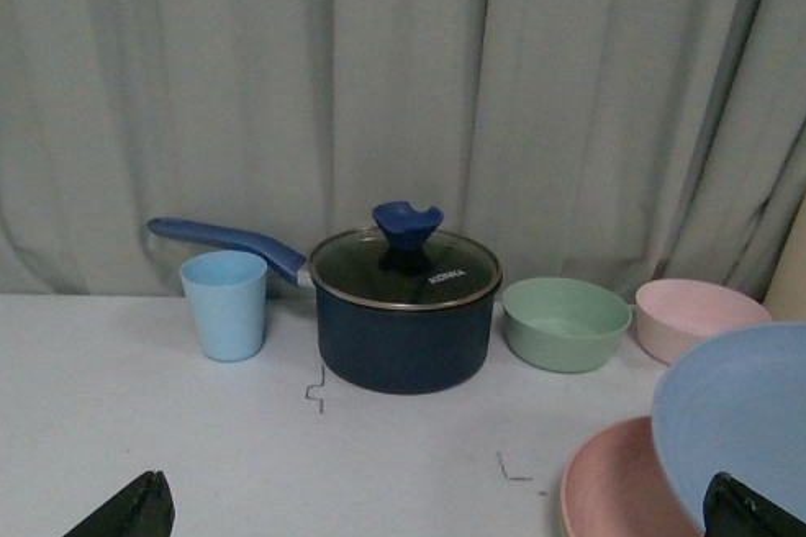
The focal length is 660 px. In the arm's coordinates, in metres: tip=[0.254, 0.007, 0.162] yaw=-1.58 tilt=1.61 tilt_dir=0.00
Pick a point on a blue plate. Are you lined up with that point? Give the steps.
Blue plate: pixel (792, 431)
Where the gripper would land, going straight down: below the image
Error right in the image ≈ 0.242 m
Error up in the image ≈ 0.226 m
Image right, in the arm's axes = (cos(yaw), sin(yaw)) = (cos(-1.58), sin(-1.58)) = (-0.009, -1.000)
Image up, in the arm's axes = (-sin(yaw), cos(yaw)) = (1.000, -0.009)
Move = error right × image right + error up × image up = 0.242 × (-0.009, -1.000) + 0.226 × (1.000, -0.009) = (0.224, -0.244) m
Goal = tip + move = (0.254, 0.007) + (0.224, -0.244) = (0.478, -0.237) m
Distance to move = √(0.224² + (-0.244)²) = 0.331 m
Lined up (within 0.02 m)? 0.331 ≥ 0.02, so no
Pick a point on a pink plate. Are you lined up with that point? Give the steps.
Pink plate: pixel (629, 509)
Where the gripper would land, going straight down: below the image
Error right in the image ≈ 0.175 m
Error up in the image ≈ 0.250 m
Image right, in the arm's axes = (cos(yaw), sin(yaw)) = (cos(-1.58), sin(-1.58)) = (-0.009, -1.000)
Image up, in the arm's axes = (-sin(yaw), cos(yaw)) = (1.000, -0.009)
Move = error right × image right + error up × image up = 0.175 × (-0.009, -1.000) + 0.250 × (1.000, -0.009) = (0.248, -0.177) m
Goal = tip + move = (0.254, 0.007) + (0.248, -0.177) = (0.502, -0.170) m
Distance to move = √(0.248² + (-0.177)²) = 0.305 m
Lined up (within 0.02 m)? 0.305 ≥ 0.02, so no
